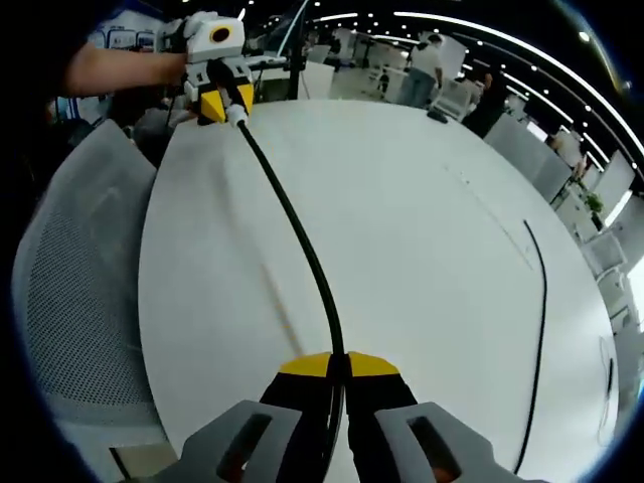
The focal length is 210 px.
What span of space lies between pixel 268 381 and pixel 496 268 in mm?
329

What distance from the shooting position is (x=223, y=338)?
15.8 cm

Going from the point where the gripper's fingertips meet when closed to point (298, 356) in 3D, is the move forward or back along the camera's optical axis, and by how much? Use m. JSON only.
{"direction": "forward", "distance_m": 0.035}

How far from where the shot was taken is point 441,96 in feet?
6.447

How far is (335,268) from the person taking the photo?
0.709 ft

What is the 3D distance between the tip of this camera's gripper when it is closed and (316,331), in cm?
5.3

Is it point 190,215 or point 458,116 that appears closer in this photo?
point 190,215

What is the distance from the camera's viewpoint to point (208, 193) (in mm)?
259

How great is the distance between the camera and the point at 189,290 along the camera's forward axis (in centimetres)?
17.7

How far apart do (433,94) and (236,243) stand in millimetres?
3799

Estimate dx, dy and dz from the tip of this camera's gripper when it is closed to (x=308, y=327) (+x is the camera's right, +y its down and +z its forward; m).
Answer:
(-0.022, 0.006, 0.051)

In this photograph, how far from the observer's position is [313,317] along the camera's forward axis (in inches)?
7.20

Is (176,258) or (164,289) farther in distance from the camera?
(176,258)

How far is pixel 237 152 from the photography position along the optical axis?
329mm

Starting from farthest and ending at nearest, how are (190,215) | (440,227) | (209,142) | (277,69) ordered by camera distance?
(277,69)
(209,142)
(440,227)
(190,215)

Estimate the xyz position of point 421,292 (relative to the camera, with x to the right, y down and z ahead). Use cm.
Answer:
(9.8, 4.6, 21.2)

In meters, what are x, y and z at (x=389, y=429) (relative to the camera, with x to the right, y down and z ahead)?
(0.017, 0.052, 0.044)

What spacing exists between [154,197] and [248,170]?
0.538ft

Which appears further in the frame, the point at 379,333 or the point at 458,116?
the point at 458,116

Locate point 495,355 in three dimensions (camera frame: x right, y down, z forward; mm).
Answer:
(194, 124, 170)

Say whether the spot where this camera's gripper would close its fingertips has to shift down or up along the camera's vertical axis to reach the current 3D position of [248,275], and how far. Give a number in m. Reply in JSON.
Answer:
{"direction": "up", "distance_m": 0.037}

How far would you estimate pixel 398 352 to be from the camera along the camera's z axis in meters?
0.171

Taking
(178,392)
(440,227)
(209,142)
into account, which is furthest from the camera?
(209,142)

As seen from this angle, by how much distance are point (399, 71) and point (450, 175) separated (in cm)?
426.9

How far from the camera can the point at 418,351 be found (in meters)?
0.173

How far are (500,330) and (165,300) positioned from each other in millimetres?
385

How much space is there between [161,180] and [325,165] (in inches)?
11.46
